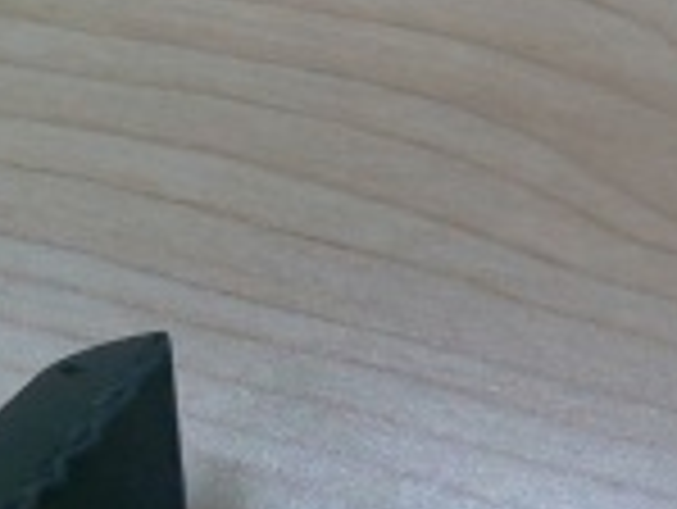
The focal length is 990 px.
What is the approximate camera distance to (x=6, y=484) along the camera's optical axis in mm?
67

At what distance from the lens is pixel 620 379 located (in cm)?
10.9

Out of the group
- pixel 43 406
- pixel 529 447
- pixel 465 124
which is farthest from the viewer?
pixel 465 124

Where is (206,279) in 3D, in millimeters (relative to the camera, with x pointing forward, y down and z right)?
(122, 3, -15)

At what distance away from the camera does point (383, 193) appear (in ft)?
0.415

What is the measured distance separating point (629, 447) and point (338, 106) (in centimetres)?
6.0

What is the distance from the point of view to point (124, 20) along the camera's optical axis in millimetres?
148

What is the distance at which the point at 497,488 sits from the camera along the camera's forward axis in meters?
0.104

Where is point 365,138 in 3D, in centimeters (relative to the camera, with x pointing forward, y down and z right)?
(13.2, -1.5, 0.4)

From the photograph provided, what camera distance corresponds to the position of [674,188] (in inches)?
4.80

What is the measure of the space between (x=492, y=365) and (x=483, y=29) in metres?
0.053

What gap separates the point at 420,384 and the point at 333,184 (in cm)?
3.0

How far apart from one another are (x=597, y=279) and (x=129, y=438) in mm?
61

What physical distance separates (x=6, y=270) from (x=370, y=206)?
0.147 ft

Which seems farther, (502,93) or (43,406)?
(502,93)

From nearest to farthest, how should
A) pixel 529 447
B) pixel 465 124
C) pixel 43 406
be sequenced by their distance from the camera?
pixel 43 406
pixel 529 447
pixel 465 124

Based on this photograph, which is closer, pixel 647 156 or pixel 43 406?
pixel 43 406

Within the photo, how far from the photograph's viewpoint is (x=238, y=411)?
11.2 centimetres

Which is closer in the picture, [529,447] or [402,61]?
[529,447]

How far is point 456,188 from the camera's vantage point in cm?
12.6

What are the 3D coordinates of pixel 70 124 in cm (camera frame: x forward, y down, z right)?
(13.8, -1.7, -3.5)

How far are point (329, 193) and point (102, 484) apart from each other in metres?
0.060

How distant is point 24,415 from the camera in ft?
0.254
